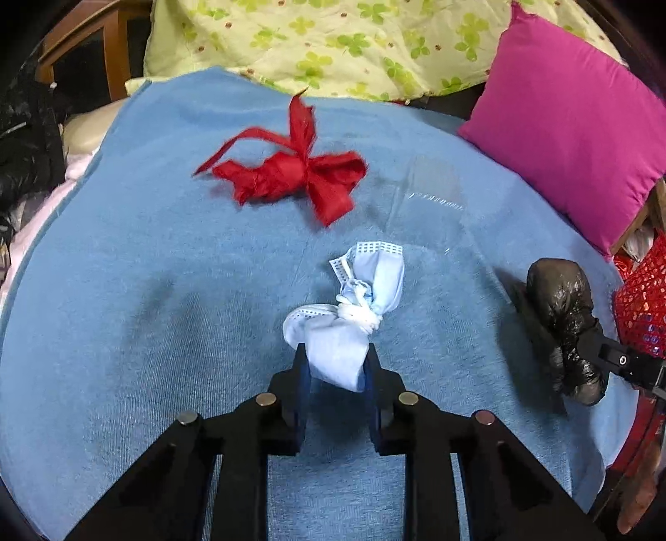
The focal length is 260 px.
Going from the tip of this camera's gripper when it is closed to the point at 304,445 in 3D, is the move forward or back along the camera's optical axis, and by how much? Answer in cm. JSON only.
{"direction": "back", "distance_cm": 2.2}

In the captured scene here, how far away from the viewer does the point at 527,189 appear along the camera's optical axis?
11.82 inches

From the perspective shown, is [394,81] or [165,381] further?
[394,81]

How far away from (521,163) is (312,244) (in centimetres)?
38.8

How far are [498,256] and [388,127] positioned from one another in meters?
0.27

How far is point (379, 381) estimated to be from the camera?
0.289 feet

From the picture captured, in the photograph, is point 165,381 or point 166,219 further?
point 166,219

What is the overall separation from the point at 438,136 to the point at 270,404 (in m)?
0.48

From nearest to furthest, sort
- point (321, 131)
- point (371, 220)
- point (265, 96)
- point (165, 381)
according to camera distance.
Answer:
point (165, 381)
point (371, 220)
point (321, 131)
point (265, 96)

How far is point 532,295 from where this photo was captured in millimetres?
144

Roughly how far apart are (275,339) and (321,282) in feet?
0.16

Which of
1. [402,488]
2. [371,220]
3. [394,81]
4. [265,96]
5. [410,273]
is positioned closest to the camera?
[402,488]

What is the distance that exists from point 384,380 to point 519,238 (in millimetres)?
251

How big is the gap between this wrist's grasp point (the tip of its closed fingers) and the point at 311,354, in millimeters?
23

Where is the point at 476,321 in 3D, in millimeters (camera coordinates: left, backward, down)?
(-104, -159, 26)

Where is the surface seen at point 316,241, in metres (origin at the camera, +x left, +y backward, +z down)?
(0.011, -0.187, -0.032)

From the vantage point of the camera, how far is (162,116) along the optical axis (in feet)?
1.00

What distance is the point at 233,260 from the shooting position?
17.1 centimetres

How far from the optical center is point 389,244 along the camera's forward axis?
0.14m

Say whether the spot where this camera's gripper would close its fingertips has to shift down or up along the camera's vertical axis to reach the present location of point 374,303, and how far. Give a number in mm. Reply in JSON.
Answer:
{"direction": "up", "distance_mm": 25}

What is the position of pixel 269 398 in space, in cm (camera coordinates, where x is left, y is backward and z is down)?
(2.1, -7.8, 3.8)

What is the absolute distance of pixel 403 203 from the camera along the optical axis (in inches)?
7.03

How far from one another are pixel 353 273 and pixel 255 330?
66mm

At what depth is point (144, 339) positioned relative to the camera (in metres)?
0.13

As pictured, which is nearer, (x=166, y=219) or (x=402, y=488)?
(x=402, y=488)

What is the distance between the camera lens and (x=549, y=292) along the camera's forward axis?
12.5cm

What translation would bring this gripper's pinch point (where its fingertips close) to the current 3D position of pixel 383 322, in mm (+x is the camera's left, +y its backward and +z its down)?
(-32, -22, -11)
